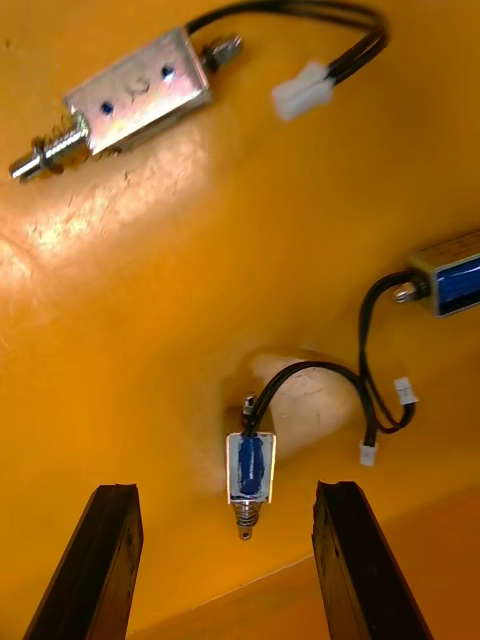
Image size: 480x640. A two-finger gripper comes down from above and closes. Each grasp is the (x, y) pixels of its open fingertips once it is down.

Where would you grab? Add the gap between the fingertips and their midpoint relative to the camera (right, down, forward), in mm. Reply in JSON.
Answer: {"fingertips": [[193, 461], [302, 467]], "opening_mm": 38, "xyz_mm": [6, 54, 136]}

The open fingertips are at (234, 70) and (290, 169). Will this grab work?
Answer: Yes

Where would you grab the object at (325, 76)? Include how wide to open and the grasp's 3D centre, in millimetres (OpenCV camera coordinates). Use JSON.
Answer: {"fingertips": [[280, 27], [336, 151]], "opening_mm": 28, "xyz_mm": [18, -49, 87]}

